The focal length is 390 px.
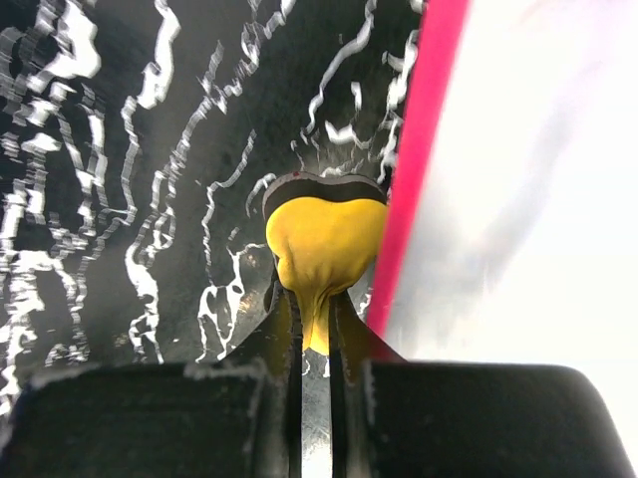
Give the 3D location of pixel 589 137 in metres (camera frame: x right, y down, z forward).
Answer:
(0.124, -0.049, 0.179)

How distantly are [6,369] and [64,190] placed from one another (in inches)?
5.87

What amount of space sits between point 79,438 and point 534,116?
0.674 feet

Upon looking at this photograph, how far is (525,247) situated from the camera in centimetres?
19.4

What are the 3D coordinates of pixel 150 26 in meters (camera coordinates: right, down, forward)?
(-0.094, -0.118, 0.210)

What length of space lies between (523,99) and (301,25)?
0.113 meters

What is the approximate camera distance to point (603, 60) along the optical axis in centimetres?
17.2

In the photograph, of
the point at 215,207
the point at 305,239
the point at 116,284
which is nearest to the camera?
the point at 305,239

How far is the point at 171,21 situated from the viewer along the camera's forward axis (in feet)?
0.678

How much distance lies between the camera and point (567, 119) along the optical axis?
7.05 inches

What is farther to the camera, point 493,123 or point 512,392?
point 493,123

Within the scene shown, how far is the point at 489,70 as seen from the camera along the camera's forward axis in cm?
18.1

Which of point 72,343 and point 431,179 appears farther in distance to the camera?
point 72,343

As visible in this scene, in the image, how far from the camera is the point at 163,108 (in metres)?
0.217

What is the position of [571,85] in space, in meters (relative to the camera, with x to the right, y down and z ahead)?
(0.113, -0.072, 0.176)

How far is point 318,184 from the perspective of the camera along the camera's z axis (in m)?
0.123

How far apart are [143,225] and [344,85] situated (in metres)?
0.143

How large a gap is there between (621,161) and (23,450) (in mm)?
226

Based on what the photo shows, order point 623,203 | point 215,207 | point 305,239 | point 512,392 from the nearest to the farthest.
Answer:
point 512,392, point 305,239, point 623,203, point 215,207

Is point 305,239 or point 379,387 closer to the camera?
point 379,387

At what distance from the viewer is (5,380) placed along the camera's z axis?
0.284 m

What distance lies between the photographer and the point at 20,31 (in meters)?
0.225

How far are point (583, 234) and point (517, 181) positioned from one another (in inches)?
1.62
